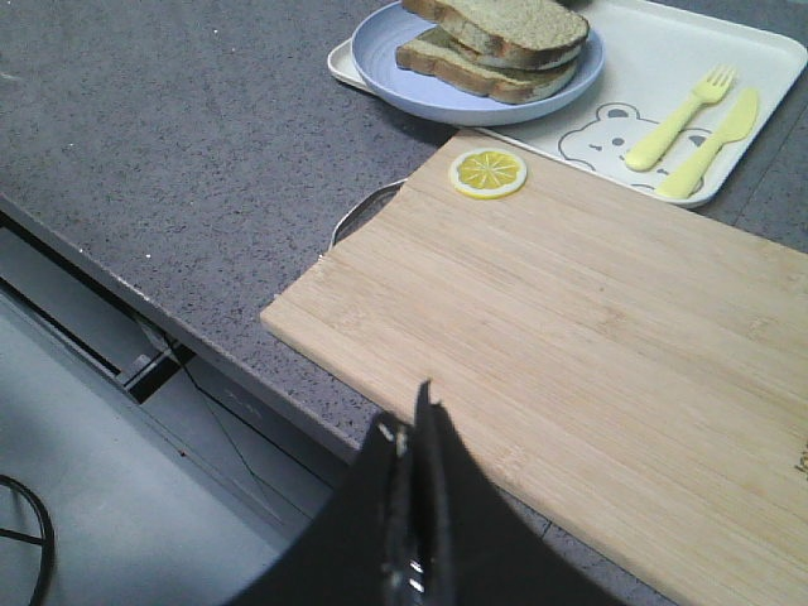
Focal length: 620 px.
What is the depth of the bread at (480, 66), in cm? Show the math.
True size ≈ 15.0 cm
Opposite edges: (400, 46), (561, 87)
Size in the image = √((561 - 400)² + (87 - 46)²) = 166 px
Distance from the camera = focal length · true size / size in the image = 620 · 15.0 / 166 = 56.0 cm
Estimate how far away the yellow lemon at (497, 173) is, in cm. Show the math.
True size ≈ 5.6 cm
Opposite edges: (450, 173), (525, 173)
Size in the image = 525 - 450 = 75 px
Distance from the camera = focal length · true size / size in the image = 620 · 5.6 / 75 = 46.3 cm
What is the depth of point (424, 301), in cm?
39.9
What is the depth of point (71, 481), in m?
1.243
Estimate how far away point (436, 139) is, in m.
0.534
